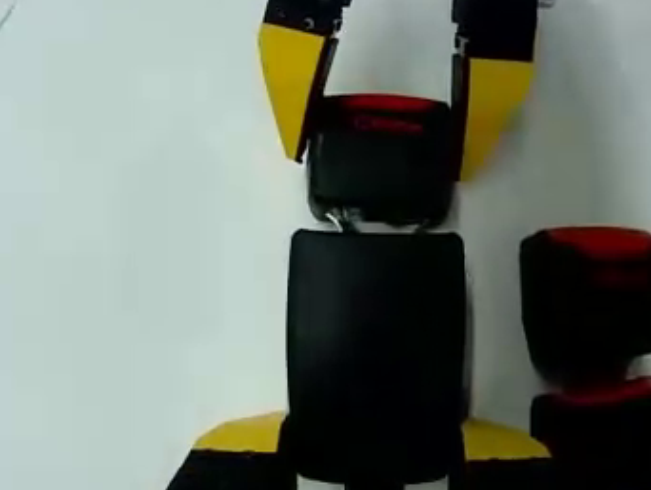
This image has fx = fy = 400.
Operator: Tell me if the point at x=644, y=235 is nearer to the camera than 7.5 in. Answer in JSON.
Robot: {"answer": true}
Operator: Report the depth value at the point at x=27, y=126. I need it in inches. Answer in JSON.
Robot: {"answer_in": 7.4}
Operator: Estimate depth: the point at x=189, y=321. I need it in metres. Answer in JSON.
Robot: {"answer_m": 0.146}
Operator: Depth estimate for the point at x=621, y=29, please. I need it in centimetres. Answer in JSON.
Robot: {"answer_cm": 16.8}
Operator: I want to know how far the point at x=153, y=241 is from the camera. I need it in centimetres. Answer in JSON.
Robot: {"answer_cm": 15.7}
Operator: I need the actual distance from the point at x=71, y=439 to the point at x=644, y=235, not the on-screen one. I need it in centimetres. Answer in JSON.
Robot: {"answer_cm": 24.1}
